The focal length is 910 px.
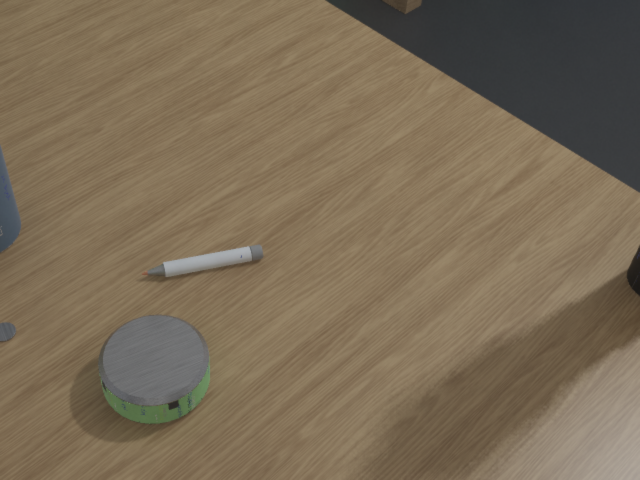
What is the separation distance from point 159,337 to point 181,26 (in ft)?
1.531

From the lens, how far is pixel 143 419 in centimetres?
69.4

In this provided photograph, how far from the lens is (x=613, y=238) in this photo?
2.839 ft

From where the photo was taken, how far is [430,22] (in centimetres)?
239.9

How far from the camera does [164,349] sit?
0.708 meters

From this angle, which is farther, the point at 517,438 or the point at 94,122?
the point at 94,122

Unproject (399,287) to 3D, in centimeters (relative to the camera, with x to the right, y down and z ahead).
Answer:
(7.1, 4.2, 80.9)

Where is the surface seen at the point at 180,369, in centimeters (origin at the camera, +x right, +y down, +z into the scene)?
(-10.7, 9.9, 69.7)

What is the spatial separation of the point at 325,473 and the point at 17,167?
17.05 inches

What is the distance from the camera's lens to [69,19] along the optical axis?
1046 mm

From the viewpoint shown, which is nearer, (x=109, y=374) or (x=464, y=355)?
(x=109, y=374)

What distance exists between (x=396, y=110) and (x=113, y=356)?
1.407 ft

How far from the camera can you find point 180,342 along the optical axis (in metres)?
0.713

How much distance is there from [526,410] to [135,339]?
1.039 ft

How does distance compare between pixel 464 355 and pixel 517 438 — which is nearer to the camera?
pixel 517 438

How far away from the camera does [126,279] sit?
0.797 meters

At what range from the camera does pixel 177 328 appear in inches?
28.43

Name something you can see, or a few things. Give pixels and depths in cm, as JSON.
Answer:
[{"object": "can", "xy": [154, 369], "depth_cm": 69.5}]
